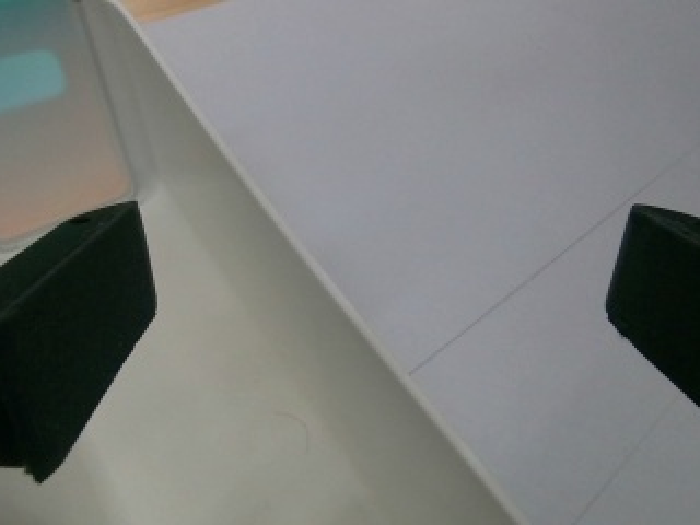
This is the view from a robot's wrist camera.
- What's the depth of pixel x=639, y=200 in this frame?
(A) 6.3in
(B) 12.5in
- (B) 12.5in
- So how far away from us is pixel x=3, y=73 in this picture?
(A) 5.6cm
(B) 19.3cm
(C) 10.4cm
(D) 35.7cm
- (B) 19.3cm
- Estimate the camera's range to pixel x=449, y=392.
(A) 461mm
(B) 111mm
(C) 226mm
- (C) 226mm
